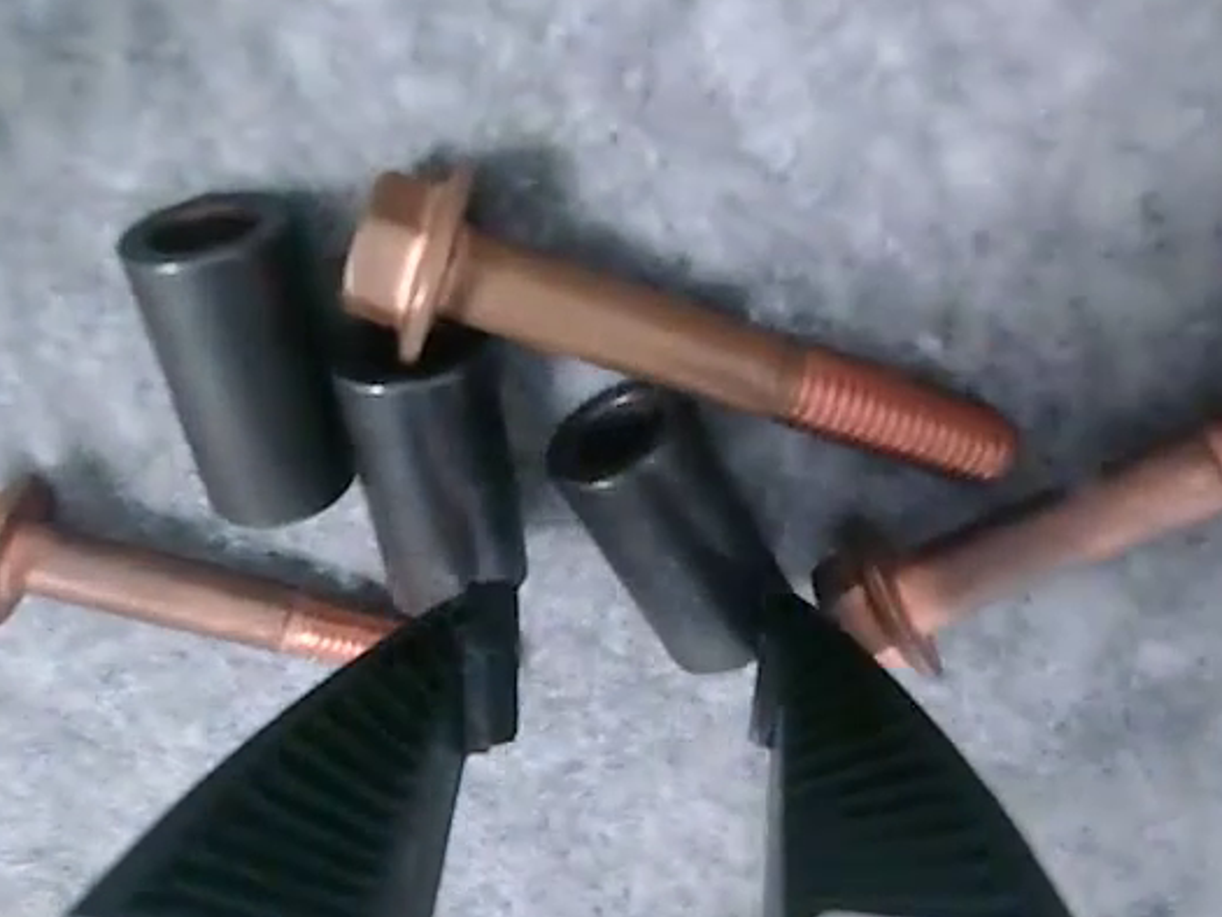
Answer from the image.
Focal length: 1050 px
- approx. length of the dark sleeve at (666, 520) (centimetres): 3.6
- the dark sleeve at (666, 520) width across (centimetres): 1.7
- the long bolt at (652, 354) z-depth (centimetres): 11.1
